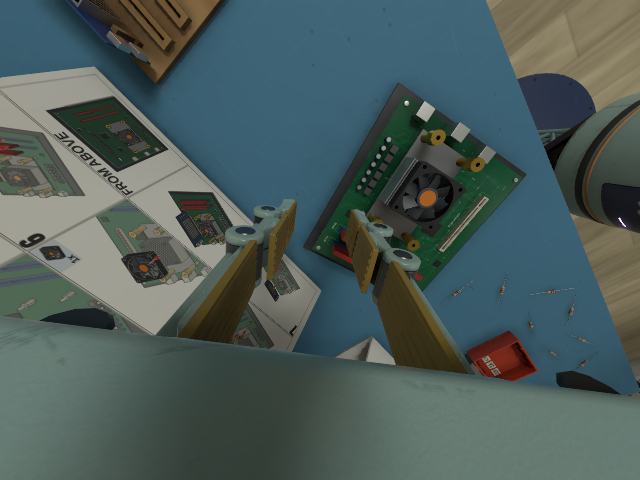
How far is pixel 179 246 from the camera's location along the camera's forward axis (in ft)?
0.875

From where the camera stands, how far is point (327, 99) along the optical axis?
0.932 feet

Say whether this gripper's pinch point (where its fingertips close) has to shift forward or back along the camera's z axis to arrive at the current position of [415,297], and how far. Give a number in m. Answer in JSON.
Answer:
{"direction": "back", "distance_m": 0.107}

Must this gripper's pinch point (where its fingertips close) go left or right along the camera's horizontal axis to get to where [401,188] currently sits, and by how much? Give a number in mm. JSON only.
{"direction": "right", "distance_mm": 91}

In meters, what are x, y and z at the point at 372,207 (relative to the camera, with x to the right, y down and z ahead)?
(0.070, -0.044, 0.301)

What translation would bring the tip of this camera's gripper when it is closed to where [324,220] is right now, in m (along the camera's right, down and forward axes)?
(0.005, -0.019, 0.138)

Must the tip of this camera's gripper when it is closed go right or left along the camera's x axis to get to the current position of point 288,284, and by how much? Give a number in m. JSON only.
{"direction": "left", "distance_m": 0.051}

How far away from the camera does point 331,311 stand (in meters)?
0.418

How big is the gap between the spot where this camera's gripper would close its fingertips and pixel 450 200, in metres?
0.162

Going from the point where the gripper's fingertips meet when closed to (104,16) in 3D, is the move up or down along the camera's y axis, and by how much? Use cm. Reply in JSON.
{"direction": "up", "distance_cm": 20.8}

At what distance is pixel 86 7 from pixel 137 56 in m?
0.042

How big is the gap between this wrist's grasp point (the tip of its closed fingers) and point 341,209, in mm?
126

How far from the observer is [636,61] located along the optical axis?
91.2 centimetres

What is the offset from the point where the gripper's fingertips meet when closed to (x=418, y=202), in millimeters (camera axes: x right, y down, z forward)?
(110, -32, 54)

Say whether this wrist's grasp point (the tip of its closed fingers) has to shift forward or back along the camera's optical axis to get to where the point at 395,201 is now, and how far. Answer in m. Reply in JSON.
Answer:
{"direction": "forward", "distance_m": 0.053}

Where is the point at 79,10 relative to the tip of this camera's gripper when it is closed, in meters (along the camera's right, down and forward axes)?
(-0.214, -0.193, -0.002)

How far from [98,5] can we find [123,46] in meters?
0.043

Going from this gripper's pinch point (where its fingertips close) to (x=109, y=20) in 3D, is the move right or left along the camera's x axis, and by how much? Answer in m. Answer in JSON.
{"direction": "left", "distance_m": 0.213}

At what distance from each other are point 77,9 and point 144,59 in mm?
52

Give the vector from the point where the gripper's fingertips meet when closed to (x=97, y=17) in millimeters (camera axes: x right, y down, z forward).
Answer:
(-215, -204, 16)
